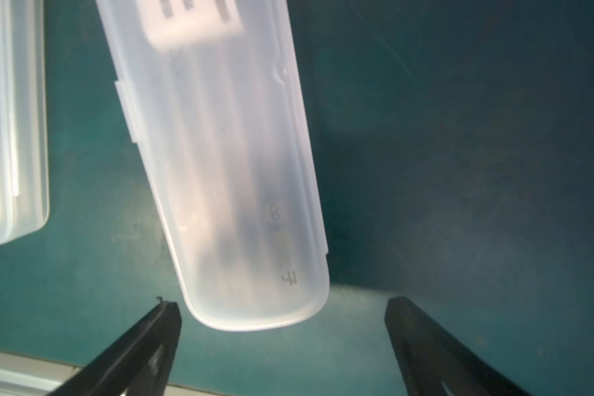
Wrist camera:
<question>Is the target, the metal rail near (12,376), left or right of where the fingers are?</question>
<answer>Left</answer>
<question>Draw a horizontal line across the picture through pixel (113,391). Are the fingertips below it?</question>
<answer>No</answer>
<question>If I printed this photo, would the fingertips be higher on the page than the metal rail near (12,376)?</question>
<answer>Yes</answer>
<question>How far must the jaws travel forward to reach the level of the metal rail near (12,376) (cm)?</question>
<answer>2.2 cm</answer>
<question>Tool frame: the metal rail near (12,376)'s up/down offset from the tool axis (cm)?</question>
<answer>Down by 8.5 cm</answer>
